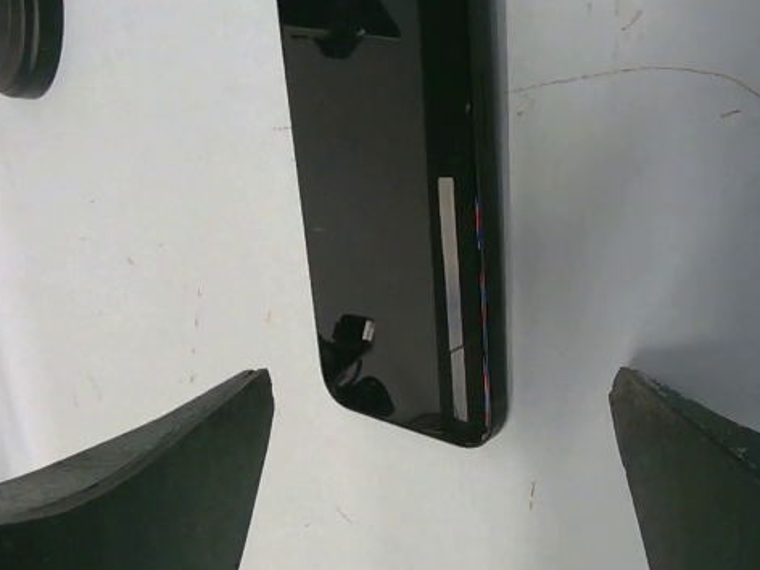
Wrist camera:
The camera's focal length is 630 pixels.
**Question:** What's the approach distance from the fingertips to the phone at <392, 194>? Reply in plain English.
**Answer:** Counting only the direction the gripper points, the phone at <392, 194> is ahead of the jaw tips by 5.5 centimeters.

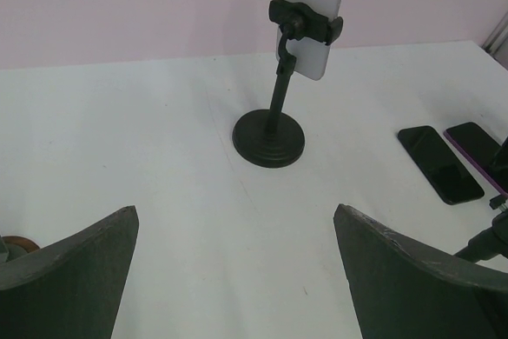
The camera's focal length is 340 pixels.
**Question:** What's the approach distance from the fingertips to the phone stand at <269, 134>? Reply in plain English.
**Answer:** Counting only the direction the gripper points, the phone stand at <269, 134> is ahead of the jaw tips by 28.3 centimeters.

